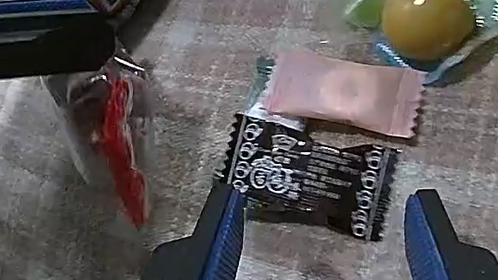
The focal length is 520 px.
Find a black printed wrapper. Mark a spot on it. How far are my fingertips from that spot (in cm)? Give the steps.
Where the fingertips would meet: at (322, 212), depth ≈ 12.9 cm
Black printed wrapper: at (307, 178), depth ≈ 15.0 cm
Ahead = object depth - fingertip depth = 15.0 - 12.9 = 2.1 cm
Right of the fingertips ≈ -0.4 cm
Down from the fingertips ≈ -0.5 cm
Distance = √(ahead² + right² + down²) = √(2.1² + (-0.4)² + (-0.5)²) = 2.2 cm
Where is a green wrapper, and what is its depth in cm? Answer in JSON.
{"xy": [428, 14], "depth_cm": 14.9}
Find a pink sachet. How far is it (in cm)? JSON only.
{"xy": [345, 94], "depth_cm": 15.7}
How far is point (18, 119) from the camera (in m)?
0.22
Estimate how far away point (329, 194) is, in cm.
14.9
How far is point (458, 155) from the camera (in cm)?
14.7
